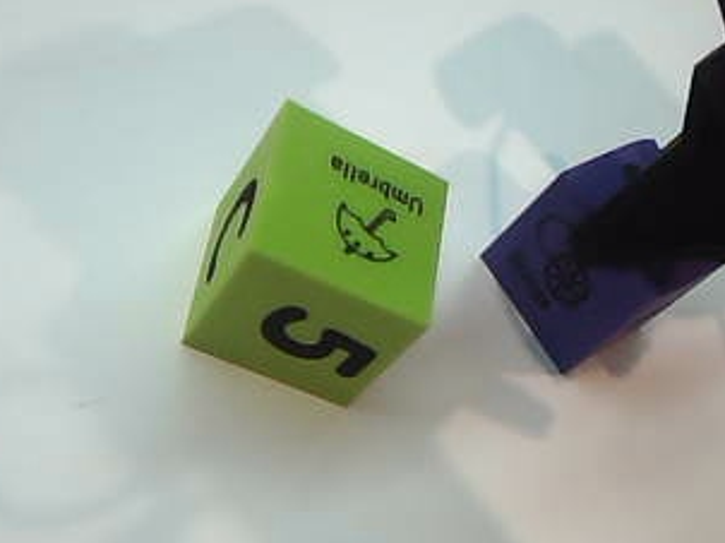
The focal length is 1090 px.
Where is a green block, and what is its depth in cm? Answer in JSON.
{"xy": [315, 282], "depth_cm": 26.3}
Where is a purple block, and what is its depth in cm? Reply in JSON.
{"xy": [577, 311], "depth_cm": 35.5}
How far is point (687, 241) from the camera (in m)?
0.314
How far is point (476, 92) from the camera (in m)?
0.412
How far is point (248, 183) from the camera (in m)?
0.281
